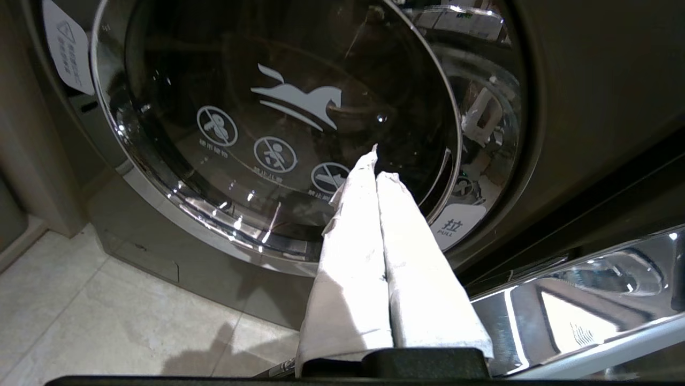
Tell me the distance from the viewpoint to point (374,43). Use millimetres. The depth is 308 mm.
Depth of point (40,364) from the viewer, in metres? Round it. About 0.70 m from the camera.
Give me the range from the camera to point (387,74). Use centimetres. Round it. Estimated at 33 cm.
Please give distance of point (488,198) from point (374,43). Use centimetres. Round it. 22 cm or so.
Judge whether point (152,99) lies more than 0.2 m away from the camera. yes
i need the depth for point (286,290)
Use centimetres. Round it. I'd estimate 71 cm.
